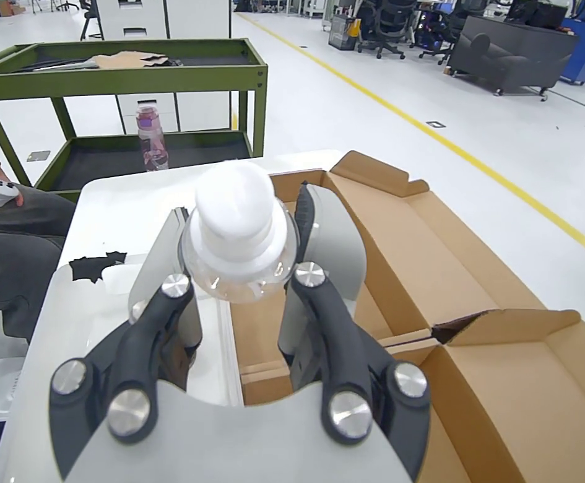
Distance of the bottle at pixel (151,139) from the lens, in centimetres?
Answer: Approx. 83.3 cm
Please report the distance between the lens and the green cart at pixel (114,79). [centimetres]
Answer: Approx. 56.3 cm
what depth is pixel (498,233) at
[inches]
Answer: Approx. 59.9 in
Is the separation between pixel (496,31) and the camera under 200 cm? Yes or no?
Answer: No
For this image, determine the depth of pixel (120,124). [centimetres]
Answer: Approx. 203.8 cm
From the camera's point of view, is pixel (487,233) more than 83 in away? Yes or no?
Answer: No
